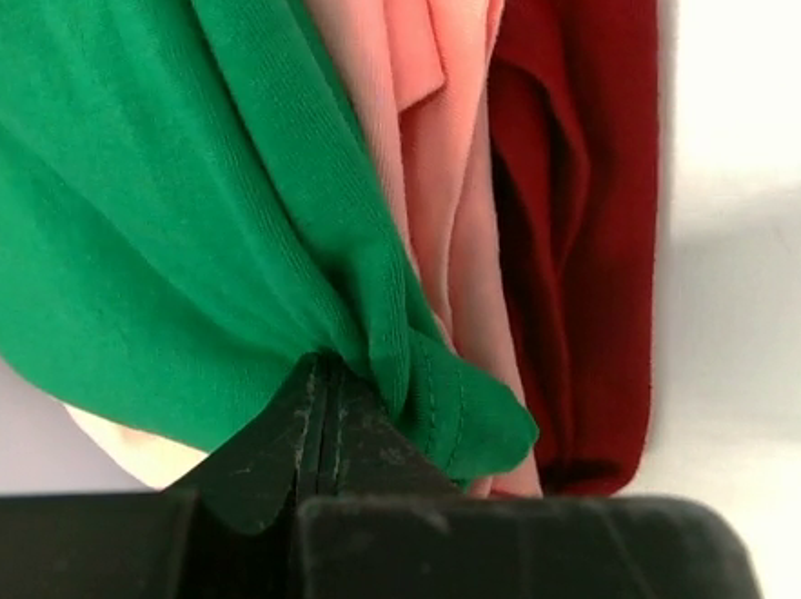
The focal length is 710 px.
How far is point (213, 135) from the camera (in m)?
0.121
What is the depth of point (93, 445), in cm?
33.5
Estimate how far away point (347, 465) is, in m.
0.089
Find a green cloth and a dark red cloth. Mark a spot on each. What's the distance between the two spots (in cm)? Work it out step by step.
Green cloth: at (77, 37), depth ≈ 13.6 cm
Dark red cloth: at (573, 91), depth ≈ 12.7 cm
Offset across the image ≈ 9.4 cm
Depth offset = 13.6 - 12.7 = 0.9 cm
Straight-line distance = sqrt(offset across the image^2 + depth offset^2) = sqrt(9.4^2 + 0.9^2) = 9.4 cm
